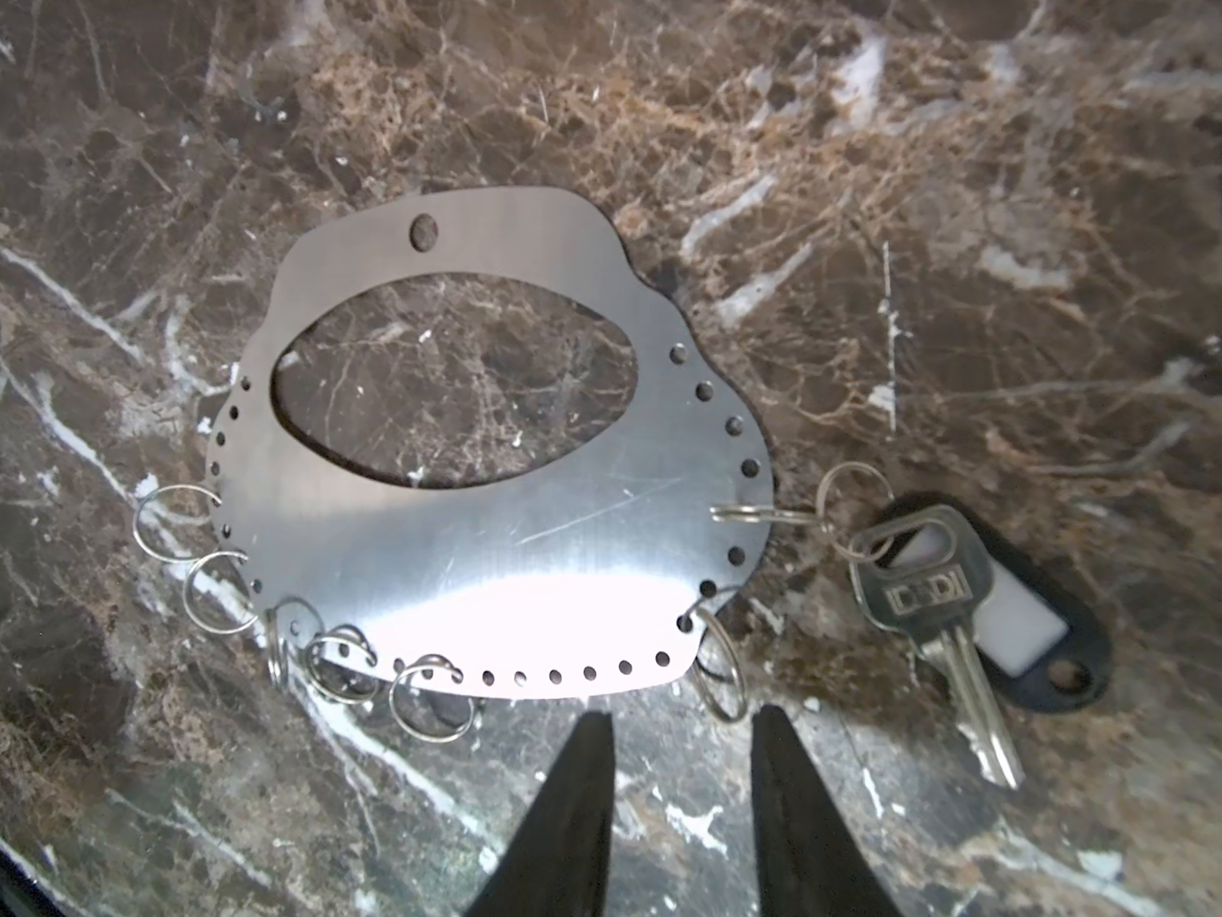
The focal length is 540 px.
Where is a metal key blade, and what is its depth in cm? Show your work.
Location: (948, 651)
Opposite edges: (942, 632), (999, 785)
Size in the image = sqrt((999 - 942)^2 + (785 - 632)^2) = 163 px
Actual size ≈ 3.1 cm
Distance = focal length * actual size / size in the image = 540 * 3.1 / 163 = 10.3 cm
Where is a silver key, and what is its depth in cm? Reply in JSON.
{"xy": [921, 591], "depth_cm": 10.6}
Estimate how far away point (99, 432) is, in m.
0.183
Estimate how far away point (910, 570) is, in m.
0.106
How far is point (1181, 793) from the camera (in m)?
0.099
